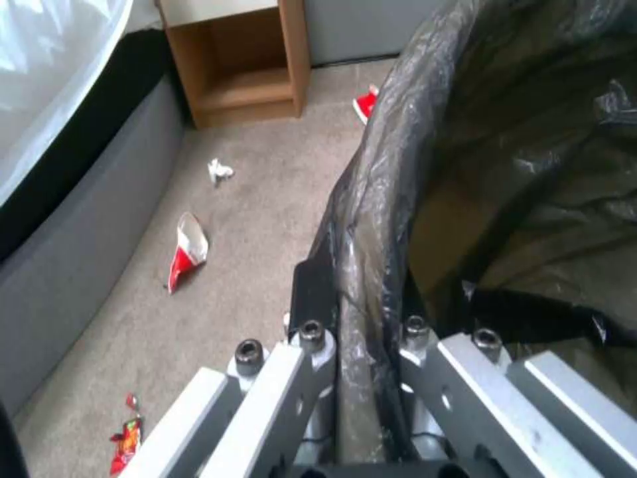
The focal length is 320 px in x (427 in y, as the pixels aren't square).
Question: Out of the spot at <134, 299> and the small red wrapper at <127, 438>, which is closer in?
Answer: Checking the spot at <134, 299> against the small red wrapper at <127, 438>, the one with less depth is the small red wrapper at <127, 438>.

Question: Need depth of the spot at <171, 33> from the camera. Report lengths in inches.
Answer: The depth of the spot at <171, 33> is 40.0 in.

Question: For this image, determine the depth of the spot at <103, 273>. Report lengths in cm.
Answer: From where the picture was taken, the spot at <103, 273> is about 76.6 cm away.

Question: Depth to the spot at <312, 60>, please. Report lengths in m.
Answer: From the lens, the spot at <312, 60> is about 1.337 m away.

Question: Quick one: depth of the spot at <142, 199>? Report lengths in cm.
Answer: The range from the camera to the spot at <142, 199> is 89.0 cm.

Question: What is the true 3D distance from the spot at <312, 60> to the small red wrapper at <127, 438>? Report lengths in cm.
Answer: The segment joining the spot at <312, 60> and the small red wrapper at <127, 438> has a length of 116.8 cm.

